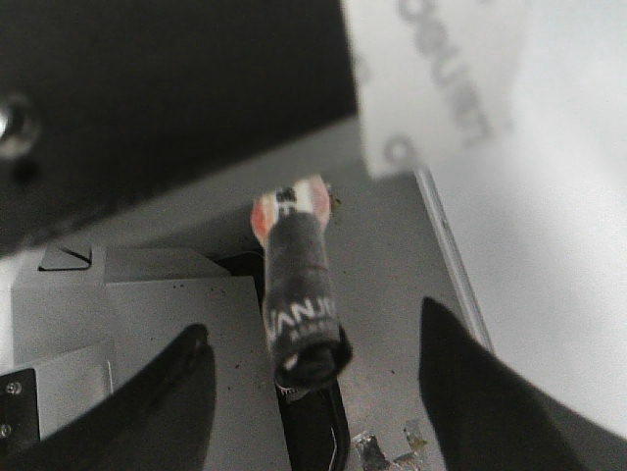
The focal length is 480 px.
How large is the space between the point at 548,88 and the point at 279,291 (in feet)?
0.816

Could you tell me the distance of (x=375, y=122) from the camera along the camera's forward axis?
17.5cm

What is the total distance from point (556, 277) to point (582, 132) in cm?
9.0

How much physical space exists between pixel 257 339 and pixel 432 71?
0.790m

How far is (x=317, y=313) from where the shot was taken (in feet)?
0.444

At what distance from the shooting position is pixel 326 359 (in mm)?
130

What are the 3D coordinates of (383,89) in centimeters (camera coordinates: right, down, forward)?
(2.5, -4.5, 16.3)

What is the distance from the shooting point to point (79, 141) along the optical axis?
16.1 cm

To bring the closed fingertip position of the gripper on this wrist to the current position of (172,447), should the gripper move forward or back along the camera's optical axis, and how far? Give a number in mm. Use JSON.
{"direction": "back", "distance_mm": 31}

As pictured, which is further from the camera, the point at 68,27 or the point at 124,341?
the point at 124,341

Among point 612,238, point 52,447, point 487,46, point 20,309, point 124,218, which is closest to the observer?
point 52,447

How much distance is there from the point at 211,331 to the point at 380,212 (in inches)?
21.75

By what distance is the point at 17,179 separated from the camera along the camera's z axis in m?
0.172

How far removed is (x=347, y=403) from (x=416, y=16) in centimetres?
101.7

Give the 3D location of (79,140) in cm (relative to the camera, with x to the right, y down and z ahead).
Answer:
(-7.6, -2.7, 16.1)

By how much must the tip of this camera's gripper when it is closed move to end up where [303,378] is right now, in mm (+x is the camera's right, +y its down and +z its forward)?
(-5, 10, 15)

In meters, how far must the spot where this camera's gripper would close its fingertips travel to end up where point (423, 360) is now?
0.024

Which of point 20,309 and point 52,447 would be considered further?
point 20,309

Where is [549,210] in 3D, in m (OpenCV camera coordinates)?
(0.152, -0.009, 0.310)

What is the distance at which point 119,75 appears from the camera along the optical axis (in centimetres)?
14.3

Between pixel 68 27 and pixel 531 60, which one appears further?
pixel 531 60

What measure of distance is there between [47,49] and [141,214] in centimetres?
7.2

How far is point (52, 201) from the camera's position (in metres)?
0.182

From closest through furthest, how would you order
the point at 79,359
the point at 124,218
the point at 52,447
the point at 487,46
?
the point at 52,447 → the point at 487,46 → the point at 124,218 → the point at 79,359

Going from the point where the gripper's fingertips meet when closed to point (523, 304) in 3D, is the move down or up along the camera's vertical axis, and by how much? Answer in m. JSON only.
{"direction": "down", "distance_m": 0.023}

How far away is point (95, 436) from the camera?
0.070 m

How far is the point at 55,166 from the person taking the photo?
0.550ft
